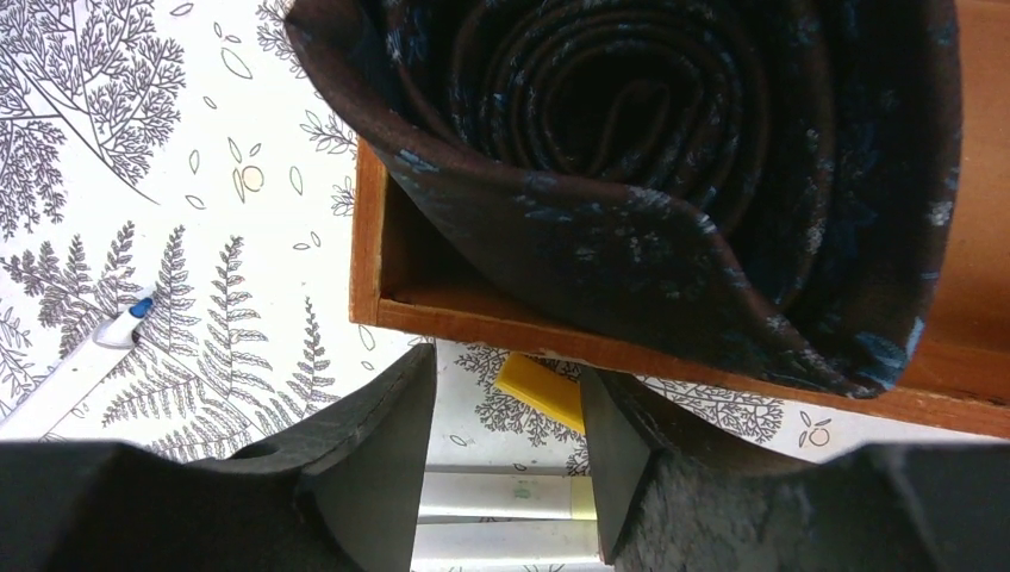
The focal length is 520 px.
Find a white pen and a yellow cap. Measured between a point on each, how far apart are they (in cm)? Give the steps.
White pen: pixel (103, 350), depth: about 16.4 cm
Yellow cap: pixel (544, 390), depth: about 15.0 cm
Offset in the image plane: about 14.1 cm
Depth offset = 16.4 - 15.0 = 1.4 cm
Total distance = sqrt(offset in the image plane^2 + depth offset^2) = sqrt(14.1^2 + 1.4^2) = 14.2 cm
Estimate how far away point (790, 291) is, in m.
0.086
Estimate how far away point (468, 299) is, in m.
0.110
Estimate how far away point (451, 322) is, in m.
0.104
